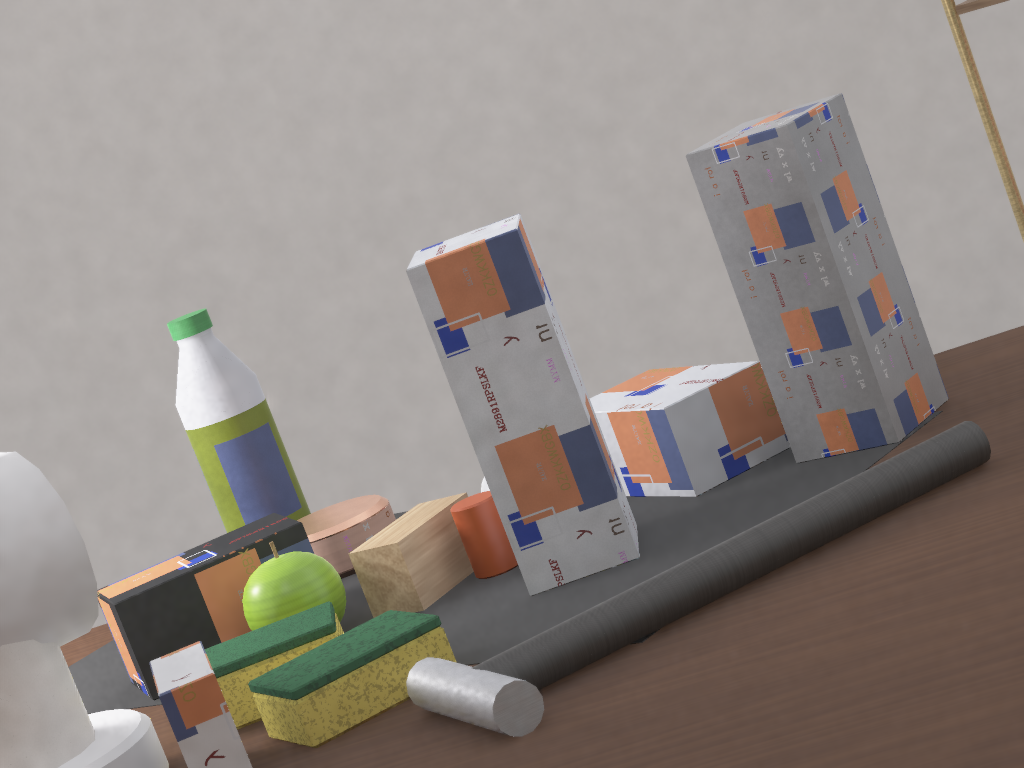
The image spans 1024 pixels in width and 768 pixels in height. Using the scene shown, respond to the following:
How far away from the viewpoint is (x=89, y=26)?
4.636m

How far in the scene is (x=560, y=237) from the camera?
15.331 ft

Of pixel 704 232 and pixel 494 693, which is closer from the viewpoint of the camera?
pixel 494 693

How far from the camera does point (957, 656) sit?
1.096 metres

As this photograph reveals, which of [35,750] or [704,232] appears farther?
[704,232]

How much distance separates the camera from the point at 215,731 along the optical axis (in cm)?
127.6

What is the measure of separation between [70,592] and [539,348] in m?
0.295

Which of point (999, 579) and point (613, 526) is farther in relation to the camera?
point (613, 526)

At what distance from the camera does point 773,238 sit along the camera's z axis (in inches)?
58.87

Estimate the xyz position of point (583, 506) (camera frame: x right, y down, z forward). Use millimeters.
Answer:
(41, 69, 1453)

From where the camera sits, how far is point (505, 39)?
181.56 inches

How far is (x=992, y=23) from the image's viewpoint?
4.574 meters

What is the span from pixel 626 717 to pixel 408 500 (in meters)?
3.599

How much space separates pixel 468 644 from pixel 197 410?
453 millimetres

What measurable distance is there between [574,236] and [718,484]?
10.271 ft

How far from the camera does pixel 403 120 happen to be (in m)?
4.645

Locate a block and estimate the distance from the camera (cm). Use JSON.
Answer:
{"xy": [413, 559], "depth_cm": 152.8}

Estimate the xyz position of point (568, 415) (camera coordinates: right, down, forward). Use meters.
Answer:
(0.032, 0.018, 1.444)
